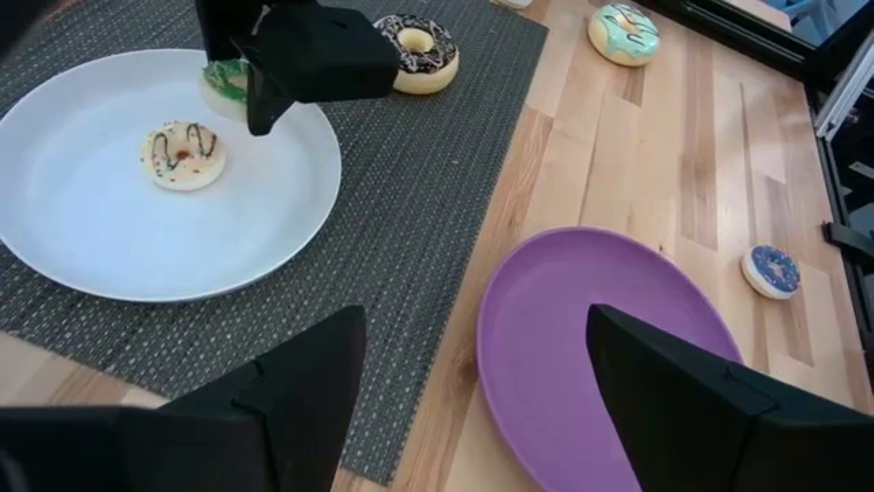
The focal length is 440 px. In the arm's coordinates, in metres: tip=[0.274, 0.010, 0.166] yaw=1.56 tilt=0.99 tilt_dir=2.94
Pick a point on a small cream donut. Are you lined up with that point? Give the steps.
Small cream donut: at (183, 155)
Where the gripper would land, going straight down: (375, 455)
Gap right in the image ≈ -0.139 m
Gap up in the image ≈ 0.160 m
Image right, in the arm's axes = (cos(yaw), sin(yaw)) = (cos(1.56), sin(1.56)) = (0.011, 1.000)
Image up, in the arm's axes = (-sin(yaw), cos(yaw)) = (-1.000, 0.011)
Move = gap right × image right + gap up × image up = -0.139 × (0.011, 1.000) + 0.160 × (-1.000, 0.011) = (-0.162, -0.137) m
Goal = tip + move = (0.274, 0.010) + (-0.162, -0.137) = (0.112, -0.127) m
Length of the move = √((-0.162)² + (-0.137)²) = 0.212 m
Lined up (within 0.02 m)? 0.212 ≥ 0.02, so no
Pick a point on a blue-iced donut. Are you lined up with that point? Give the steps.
Blue-iced donut: at (769, 267)
Where the gripper would land, going straight down: (375, 455)
Gap right in the image ≈ 0.321 m
Gap up in the image ≈ 0.157 m
Image right, in the arm's axes = (cos(yaw), sin(yaw)) = (cos(1.56), sin(1.56)) = (0.011, 1.000)
Image up, in the arm's axes = (-sin(yaw), cos(yaw)) = (-1.000, 0.011)
Move = gap right × image right + gap up × image up = 0.321 × (0.011, 1.000) + 0.157 × (-1.000, 0.011) = (-0.153, 0.323) m
Goal = tip + move = (0.274, 0.010) + (-0.153, 0.323) = (0.121, 0.333) m
Length of the move = √((-0.153)² + 0.323²) = 0.357 m
Lined up (within 0.02 m)? 0.357 ≥ 0.02, so no
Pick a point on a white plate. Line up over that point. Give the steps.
White plate: at (134, 241)
Where the gripper would land, going straight down: (375, 455)
Gap right in the image ≈ -0.153 m
Gap up in the image ≈ 0.106 m
Image right, in the arm's axes = (cos(yaw), sin(yaw)) = (cos(1.56), sin(1.56)) = (0.011, 1.000)
Image up, in the arm's axes = (-sin(yaw), cos(yaw)) = (-1.000, 0.011)
Move = gap right × image right + gap up × image up = -0.153 × (0.011, 1.000) + 0.106 × (-1.000, 0.011) = (-0.108, -0.152) m
Goal = tip + move = (0.274, 0.010) + (-0.108, -0.152) = (0.166, -0.142) m
Length of the move = √((-0.108)² + (-0.152)²) = 0.186 m
Already lined up (within 0.02 m)? 0.186 ≥ 0.02, so no
